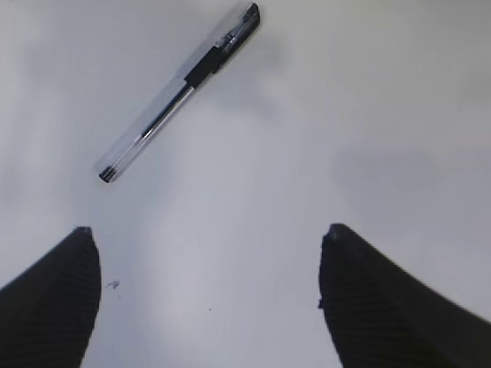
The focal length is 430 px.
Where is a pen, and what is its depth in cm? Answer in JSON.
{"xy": [118, 159], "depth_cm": 27.8}
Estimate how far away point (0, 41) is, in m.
0.270
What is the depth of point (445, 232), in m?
0.303
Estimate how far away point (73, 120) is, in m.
0.276
